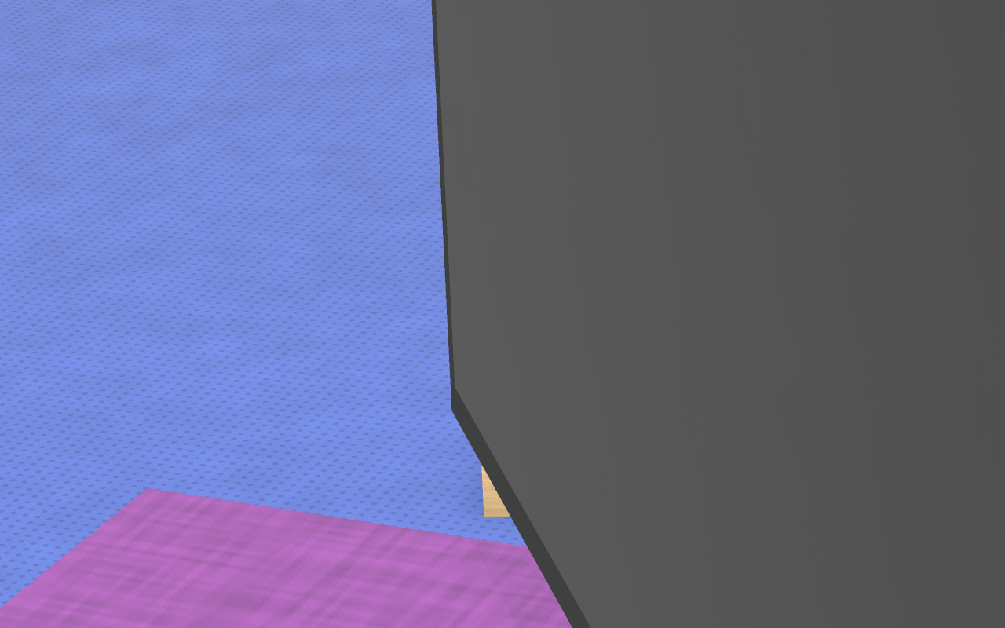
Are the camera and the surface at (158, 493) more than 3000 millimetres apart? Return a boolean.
False
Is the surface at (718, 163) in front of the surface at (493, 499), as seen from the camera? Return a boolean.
True
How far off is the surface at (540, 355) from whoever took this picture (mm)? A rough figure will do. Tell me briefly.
Approximately 1031 millimetres.
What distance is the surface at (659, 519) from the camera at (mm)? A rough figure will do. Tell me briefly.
Looks like 921 millimetres.
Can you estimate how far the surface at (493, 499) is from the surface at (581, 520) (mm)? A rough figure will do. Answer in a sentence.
They're about 1888 millimetres apart.
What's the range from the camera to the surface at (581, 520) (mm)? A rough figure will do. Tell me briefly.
Depth: 1006 millimetres.
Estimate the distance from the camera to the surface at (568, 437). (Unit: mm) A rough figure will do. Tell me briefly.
1008 millimetres from the camera.
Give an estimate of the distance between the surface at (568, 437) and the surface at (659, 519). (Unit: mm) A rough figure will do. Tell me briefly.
Somewhere around 91 millimetres.
